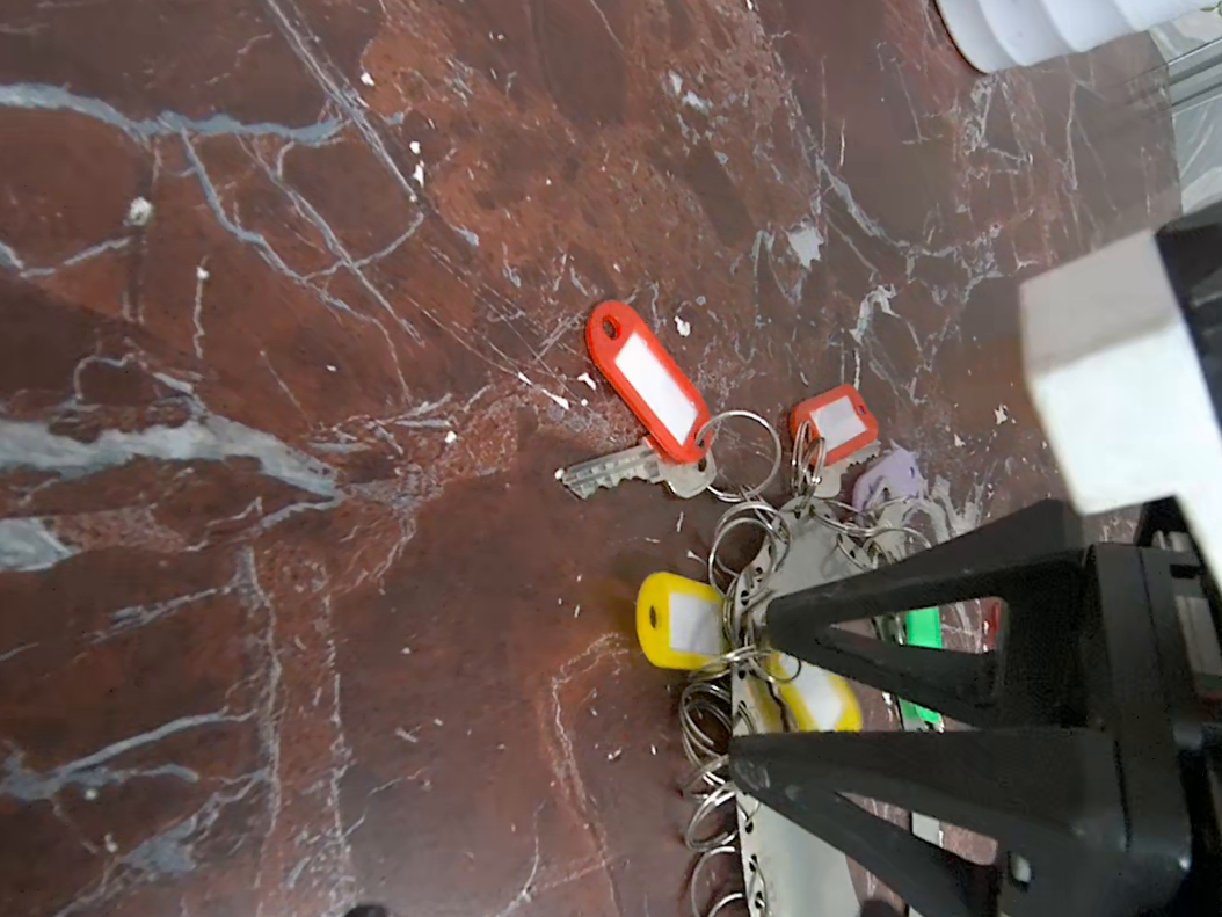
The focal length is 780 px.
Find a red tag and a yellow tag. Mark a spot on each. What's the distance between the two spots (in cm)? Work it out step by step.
Red tag: at (634, 361), depth ≈ 20.9 cm
Yellow tag: at (679, 608), depth ≈ 20.4 cm
Gap in the image plane ≈ 6.2 cm
Depth gap = 20.9 - 20.4 = 0.5 cm
Straight-line distance = sqrt(gap in the image plane^2 + depth gap^2) = sqrt(6.2^2 + 0.5^2) = 6.2 cm
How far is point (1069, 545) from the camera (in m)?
0.18
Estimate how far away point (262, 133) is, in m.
0.15
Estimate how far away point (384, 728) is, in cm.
15.6
